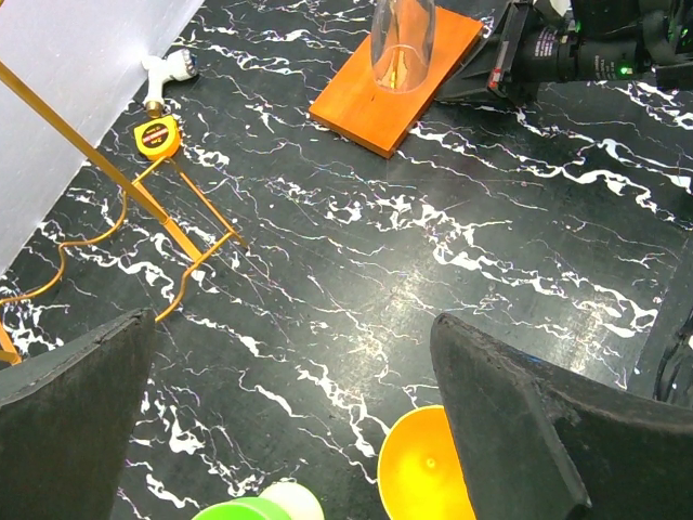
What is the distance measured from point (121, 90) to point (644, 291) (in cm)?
69.4

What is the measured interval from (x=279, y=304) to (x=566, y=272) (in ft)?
1.00

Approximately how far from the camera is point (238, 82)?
642 millimetres

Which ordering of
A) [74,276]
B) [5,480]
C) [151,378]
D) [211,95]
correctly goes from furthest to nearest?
[211,95] > [74,276] > [151,378] > [5,480]

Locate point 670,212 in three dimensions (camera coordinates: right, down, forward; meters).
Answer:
(0.332, -0.048, 0.515)

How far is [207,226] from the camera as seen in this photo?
1.871ft

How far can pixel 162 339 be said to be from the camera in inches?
20.71

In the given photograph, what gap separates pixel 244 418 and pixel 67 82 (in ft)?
1.56

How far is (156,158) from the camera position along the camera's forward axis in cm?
60.6

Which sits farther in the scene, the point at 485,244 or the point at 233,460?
the point at 485,244

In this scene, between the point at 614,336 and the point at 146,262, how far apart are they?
520mm

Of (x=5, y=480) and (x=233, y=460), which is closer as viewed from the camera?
(x=5, y=480)

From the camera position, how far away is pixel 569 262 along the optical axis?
0.51m

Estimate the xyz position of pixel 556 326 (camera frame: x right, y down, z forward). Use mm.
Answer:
(207, 66, 488)

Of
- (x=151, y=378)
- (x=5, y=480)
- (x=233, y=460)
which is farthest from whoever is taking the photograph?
(x=151, y=378)

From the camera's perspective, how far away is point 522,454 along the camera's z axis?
3.69 inches

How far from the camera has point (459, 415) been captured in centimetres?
12.8

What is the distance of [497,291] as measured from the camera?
1.658 feet

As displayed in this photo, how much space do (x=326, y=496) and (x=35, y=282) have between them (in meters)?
0.45

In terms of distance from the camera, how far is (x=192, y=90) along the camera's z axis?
64.8 cm

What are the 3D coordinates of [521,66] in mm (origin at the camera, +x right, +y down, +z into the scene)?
(180, -200, 505)

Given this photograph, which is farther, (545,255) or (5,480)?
(545,255)

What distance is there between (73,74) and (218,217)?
268 millimetres
